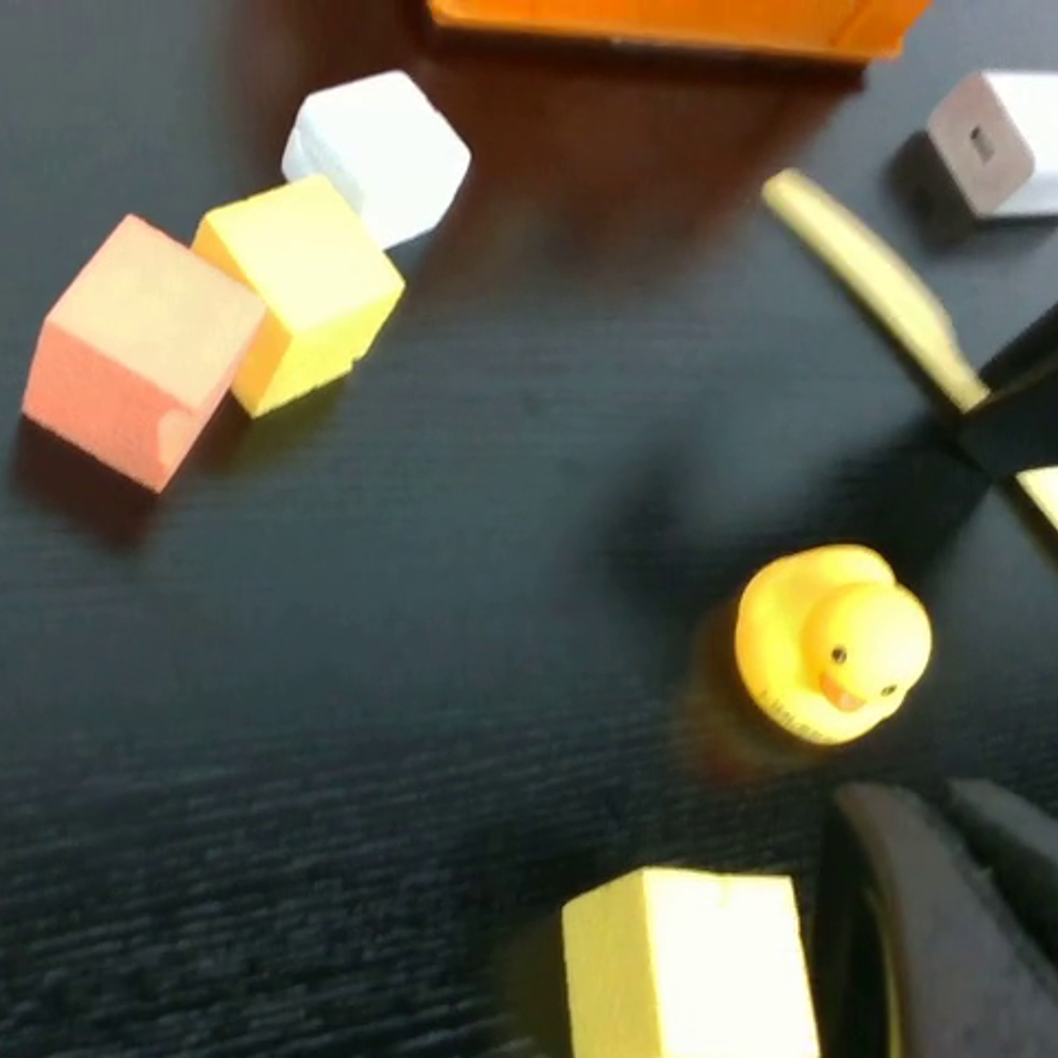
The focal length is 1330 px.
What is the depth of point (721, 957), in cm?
27.2
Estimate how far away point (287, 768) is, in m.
0.292
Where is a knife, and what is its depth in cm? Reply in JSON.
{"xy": [867, 274], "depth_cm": 46.0}
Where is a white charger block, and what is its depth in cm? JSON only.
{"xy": [1010, 137], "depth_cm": 48.3}
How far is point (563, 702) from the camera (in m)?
0.329
